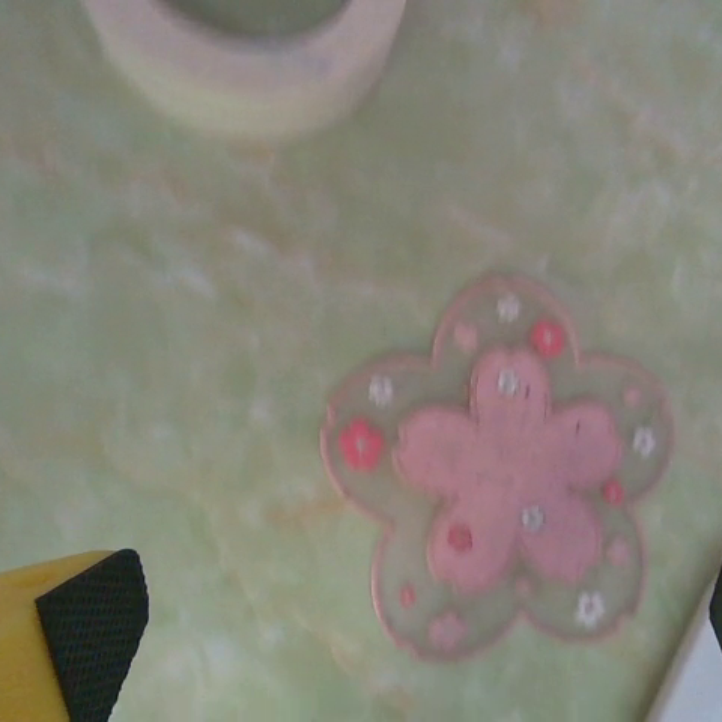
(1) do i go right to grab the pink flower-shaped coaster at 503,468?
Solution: yes
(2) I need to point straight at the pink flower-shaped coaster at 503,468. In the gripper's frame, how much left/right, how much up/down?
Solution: The gripper should go 0.031 metres to the right and 0.086 metres down.
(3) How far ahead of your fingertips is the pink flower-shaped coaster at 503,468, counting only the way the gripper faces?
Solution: About 0.124 metres along the axis.
